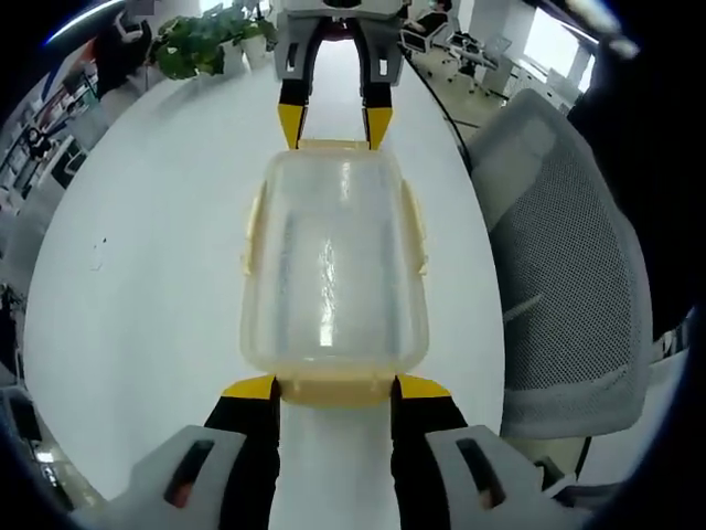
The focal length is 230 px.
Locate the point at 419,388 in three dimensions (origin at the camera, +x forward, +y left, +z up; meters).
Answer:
(0.091, -0.033, -0.054)

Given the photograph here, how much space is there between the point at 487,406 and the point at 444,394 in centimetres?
16.0

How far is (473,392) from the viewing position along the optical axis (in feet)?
0.59

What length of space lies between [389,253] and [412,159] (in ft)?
0.59

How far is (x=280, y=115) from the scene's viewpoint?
0.16 metres

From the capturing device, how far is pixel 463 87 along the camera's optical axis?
203.9 centimetres

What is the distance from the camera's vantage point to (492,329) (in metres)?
0.20

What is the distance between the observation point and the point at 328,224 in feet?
0.66

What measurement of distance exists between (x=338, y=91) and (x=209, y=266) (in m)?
0.41

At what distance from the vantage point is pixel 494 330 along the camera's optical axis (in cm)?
20.4

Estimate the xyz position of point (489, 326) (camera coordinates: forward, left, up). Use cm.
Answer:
(20.6, -15.0, -6.1)

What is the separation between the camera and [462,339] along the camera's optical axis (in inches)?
7.94

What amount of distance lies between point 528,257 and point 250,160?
15.65 inches

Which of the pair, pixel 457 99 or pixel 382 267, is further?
pixel 457 99

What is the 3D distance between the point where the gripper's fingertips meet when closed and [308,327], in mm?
55

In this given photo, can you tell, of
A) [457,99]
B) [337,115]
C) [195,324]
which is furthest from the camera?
[457,99]

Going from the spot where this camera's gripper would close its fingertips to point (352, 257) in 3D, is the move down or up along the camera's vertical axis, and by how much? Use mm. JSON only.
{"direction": "up", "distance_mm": 59}

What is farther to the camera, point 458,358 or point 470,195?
point 470,195

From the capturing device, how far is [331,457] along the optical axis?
157mm

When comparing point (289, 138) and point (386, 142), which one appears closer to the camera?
point (289, 138)

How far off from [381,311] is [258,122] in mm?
372

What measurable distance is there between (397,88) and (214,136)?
1.283 feet

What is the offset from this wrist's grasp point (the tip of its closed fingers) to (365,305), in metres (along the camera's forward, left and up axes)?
(0.056, -0.018, 0.021)

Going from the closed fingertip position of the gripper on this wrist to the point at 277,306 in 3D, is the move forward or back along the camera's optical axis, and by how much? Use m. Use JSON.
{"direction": "forward", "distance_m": 0.053}

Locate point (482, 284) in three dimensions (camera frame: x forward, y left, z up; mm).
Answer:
(224, -149, -18)

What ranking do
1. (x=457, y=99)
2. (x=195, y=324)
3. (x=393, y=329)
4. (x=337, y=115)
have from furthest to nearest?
(x=457, y=99) > (x=337, y=115) > (x=195, y=324) > (x=393, y=329)

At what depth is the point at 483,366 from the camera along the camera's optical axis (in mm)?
190
